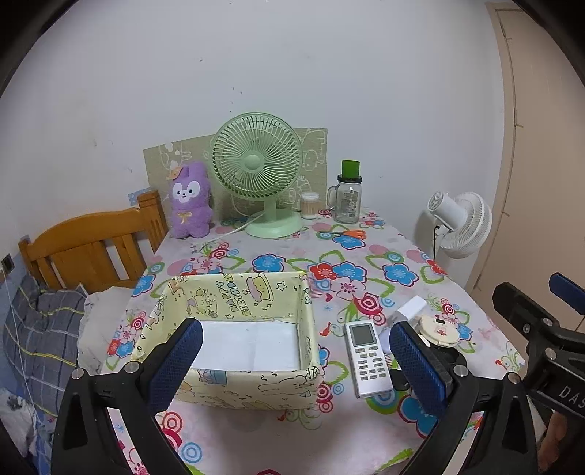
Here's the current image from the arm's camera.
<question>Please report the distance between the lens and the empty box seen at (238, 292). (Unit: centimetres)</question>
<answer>30.6 cm</answer>
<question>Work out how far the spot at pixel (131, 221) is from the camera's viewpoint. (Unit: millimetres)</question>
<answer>602 mm</answer>
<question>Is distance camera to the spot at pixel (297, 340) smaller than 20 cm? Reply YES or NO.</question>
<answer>NO</answer>
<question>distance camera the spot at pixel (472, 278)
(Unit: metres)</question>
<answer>1.123 m</answer>
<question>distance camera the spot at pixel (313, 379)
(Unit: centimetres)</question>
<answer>17.8 cm</answer>
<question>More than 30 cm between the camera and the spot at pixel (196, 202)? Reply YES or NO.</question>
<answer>YES</answer>
